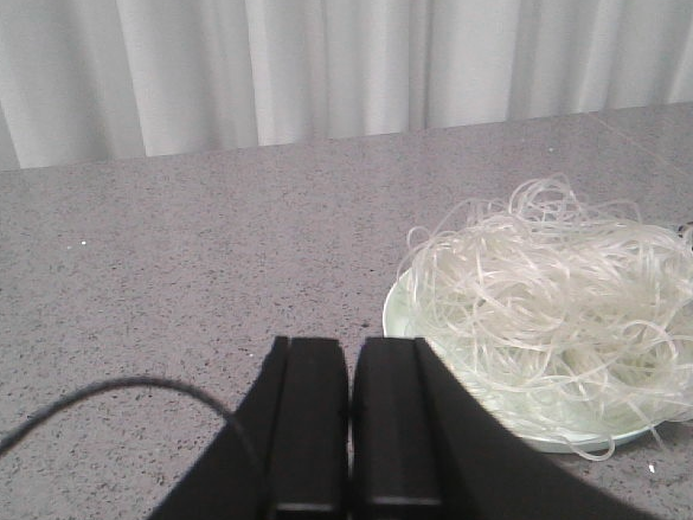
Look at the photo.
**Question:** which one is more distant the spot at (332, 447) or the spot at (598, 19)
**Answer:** The spot at (598, 19)

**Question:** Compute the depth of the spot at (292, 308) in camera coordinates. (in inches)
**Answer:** 16.5 inches

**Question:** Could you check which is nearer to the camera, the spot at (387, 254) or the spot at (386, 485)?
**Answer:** The spot at (386, 485)

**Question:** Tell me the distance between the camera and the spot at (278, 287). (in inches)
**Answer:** 17.4 inches

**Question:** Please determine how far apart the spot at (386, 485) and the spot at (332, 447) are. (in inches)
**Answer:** 0.4 inches

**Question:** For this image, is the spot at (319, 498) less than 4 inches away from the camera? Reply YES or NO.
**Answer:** YES

